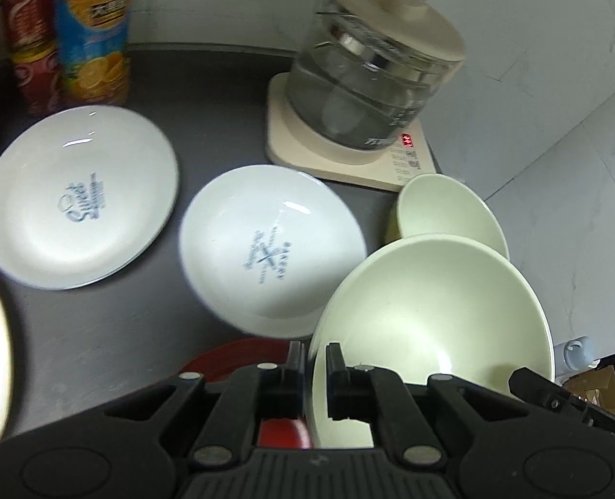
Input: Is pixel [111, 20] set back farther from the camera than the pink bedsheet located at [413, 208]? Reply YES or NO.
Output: not visible
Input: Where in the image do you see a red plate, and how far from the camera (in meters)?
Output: [235, 354], 0.228 meters
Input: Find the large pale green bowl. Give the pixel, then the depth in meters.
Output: [432, 316], 0.214 meters
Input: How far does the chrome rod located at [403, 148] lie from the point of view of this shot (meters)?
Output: not found
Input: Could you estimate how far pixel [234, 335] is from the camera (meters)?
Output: about 0.311 meters
